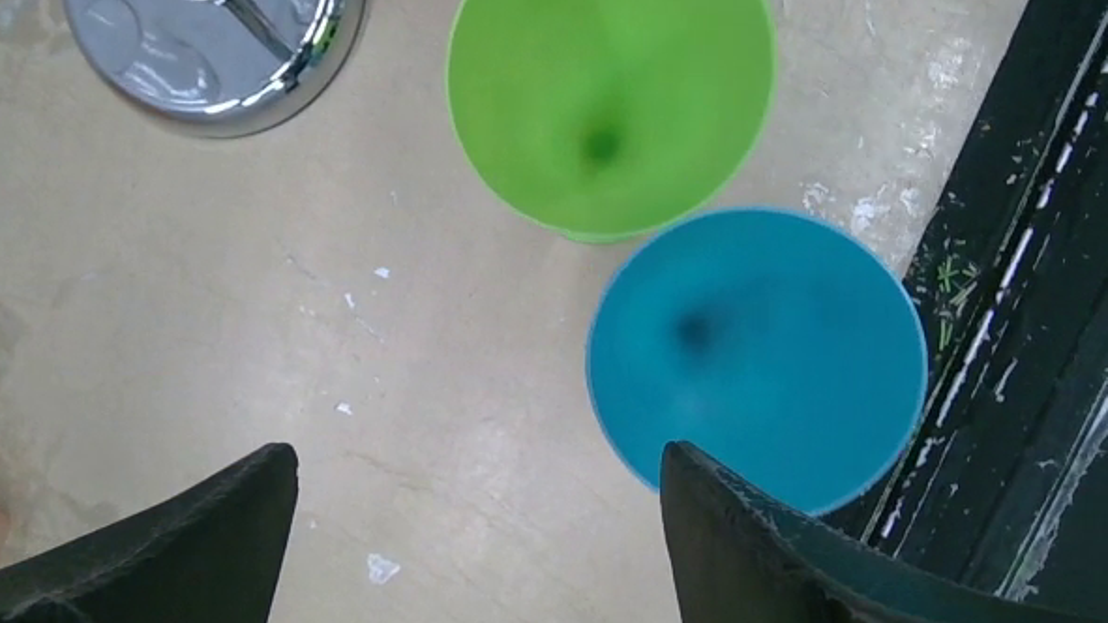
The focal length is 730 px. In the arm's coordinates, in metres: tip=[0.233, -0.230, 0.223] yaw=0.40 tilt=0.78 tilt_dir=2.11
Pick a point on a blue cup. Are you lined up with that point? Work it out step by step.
Blue cup: pixel (756, 338)
Spot straight below the gripper: (552, 361)
Gap right in the picture: about 0.082 m
Gap up in the picture: about 0.016 m
Picture right, in the arm's axes = (cos(yaw), sin(yaw)) = (cos(0.40), sin(0.40)) = (0.921, 0.389)
Picture up, in the arm's axes = (-sin(yaw), cos(yaw)) = (-0.389, 0.921)
Move = gap right * picture right + gap up * picture up = 0.082 * (0.921, 0.389) + 0.016 * (-0.389, 0.921) = (0.069, 0.047) m
Goal = tip + move = (0.233, -0.230) + (0.069, 0.047) = (0.302, -0.183) m
Length of the move = sqrt(0.069^2 + 0.047^2) = 0.083 m
Lined up (within 0.02 m)? 0.083 >= 0.02, so no
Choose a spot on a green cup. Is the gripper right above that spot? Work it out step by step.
Green cup: pixel (610, 81)
Spot straight below the gripper: (552, 361)
Gap right in the picture: about 0.026 m
Gap up in the picture: about 0.110 m
Picture right, in the arm's axes = (cos(yaw), sin(yaw)) = (cos(0.40), sin(0.40)) = (0.921, 0.389)
Picture up, in the arm's axes = (-sin(yaw), cos(yaw)) = (-0.389, 0.921)
Move = gap right * picture right + gap up * picture up = 0.026 * (0.921, 0.389) + 0.110 * (-0.389, 0.921) = (-0.019, 0.111) m
Goal = tip + move = (0.233, -0.230) + (-0.019, 0.111) = (0.214, -0.119) m
Length of the move = sqrt((-0.019)^2 + 0.111^2) = 0.113 m
Lined up (within 0.02 m)? 0.113 >= 0.02, so no
